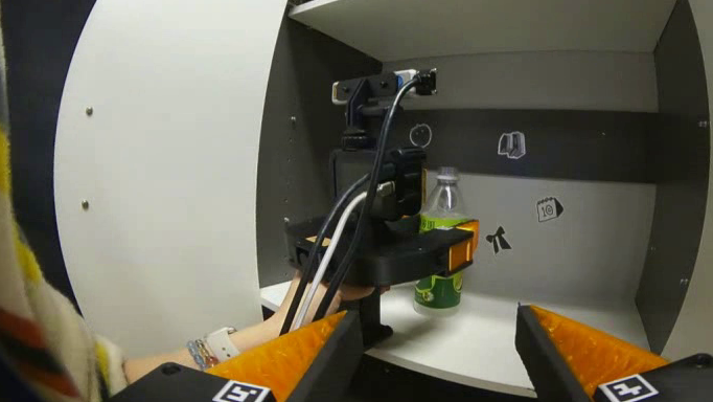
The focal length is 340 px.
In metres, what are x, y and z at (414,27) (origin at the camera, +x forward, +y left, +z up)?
(0.399, -0.070, 0.271)

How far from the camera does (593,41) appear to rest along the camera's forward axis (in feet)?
1.035

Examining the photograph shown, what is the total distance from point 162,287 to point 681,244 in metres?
0.536

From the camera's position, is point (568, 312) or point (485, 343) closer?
point (485, 343)

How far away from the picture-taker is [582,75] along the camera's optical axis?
0.358 m

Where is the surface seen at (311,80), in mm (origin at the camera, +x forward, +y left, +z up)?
(454, 73, 194)

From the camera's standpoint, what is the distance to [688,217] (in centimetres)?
18.3

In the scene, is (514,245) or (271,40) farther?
(514,245)

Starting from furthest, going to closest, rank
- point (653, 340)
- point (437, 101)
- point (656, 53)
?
point (437, 101) > point (656, 53) > point (653, 340)

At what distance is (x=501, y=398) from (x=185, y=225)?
1.763 feet

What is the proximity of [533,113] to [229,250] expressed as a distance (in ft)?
1.512

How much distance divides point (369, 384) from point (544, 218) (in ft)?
1.393

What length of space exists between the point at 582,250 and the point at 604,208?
75 millimetres

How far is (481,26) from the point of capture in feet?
1.179

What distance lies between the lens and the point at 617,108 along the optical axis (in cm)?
33.3

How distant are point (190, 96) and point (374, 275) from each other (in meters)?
0.284

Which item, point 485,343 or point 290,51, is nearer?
point 485,343

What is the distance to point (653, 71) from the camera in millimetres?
287

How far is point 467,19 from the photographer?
346mm

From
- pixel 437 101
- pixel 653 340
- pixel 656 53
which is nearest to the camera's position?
pixel 653 340

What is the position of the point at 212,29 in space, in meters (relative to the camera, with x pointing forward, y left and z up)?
(0.313, 0.179, 0.210)

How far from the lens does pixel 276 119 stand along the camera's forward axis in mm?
421

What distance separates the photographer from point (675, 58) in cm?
19.5
